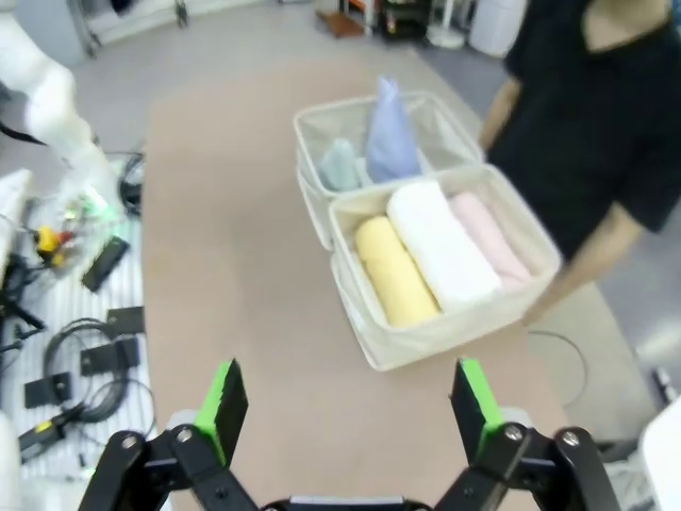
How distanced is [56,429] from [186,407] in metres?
0.362

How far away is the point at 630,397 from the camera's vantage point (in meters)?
1.304

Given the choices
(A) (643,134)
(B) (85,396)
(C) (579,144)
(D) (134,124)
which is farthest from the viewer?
(D) (134,124)

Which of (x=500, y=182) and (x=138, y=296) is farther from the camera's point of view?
(x=138, y=296)

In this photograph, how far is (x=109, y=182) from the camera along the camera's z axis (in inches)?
33.72

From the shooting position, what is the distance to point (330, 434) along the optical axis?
50.0 centimetres

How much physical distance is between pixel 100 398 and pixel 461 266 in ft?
2.353

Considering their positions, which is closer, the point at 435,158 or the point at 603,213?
the point at 603,213

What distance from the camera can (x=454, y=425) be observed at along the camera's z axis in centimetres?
50.4

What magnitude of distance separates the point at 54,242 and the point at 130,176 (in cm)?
27.0

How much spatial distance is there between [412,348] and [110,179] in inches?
33.55

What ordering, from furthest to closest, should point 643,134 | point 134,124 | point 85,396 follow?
1. point 134,124
2. point 85,396
3. point 643,134

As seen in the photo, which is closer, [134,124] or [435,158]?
[435,158]

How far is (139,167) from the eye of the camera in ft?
3.031

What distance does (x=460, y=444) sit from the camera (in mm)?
489

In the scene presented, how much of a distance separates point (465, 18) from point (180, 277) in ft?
11.150

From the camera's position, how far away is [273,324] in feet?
1.929

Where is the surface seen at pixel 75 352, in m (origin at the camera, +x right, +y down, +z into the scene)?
(-0.591, 0.195, 0.684)

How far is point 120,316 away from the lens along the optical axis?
2.385 ft

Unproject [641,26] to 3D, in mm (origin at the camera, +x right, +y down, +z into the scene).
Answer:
(427, -344, 359)

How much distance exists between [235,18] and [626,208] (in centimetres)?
370.2

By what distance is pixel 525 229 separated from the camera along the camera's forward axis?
0.547 metres

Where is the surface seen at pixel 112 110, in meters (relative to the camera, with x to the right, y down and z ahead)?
(-1.690, -1.110, 2.289)
